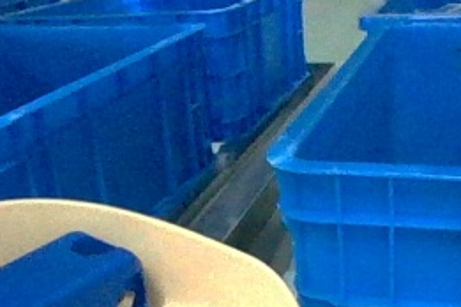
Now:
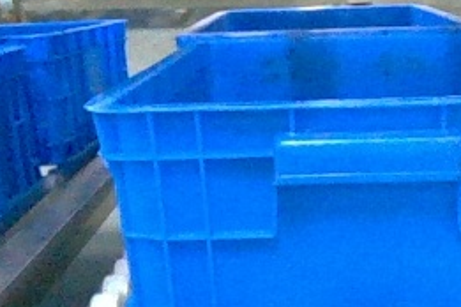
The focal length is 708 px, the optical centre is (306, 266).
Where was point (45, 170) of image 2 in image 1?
[216, 146]
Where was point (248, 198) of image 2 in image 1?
[441, 272]
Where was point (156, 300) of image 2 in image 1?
out of view
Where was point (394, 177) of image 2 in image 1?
out of view
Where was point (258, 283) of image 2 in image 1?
out of view
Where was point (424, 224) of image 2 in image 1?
out of view
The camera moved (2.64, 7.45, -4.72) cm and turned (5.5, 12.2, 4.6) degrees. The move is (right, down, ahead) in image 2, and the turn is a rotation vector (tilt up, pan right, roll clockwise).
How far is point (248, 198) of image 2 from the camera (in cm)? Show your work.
Match in image 1: (441, 272)
Lens distortion: small
With the camera's turn undone = (441, 272) rotated by (-5.5, -12.2, -4.6) degrees = (292, 335)
Parallax in y = 335 − 198 = 137 px
Pixels from centre = 335 − 266 = 69 px
Depth = (focal length × move down − pixels from centre × move ahead) / parallax = (708 × 7.45 − 69 × (-4.72)) / 137 = (5274.6 − (-325.68)) / 137 = 5600.28 / 137 = 40.9 cm
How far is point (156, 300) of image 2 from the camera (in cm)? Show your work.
Match in image 1: out of view, so can't triangulate
Depth by eye ≈ 43.7 cm
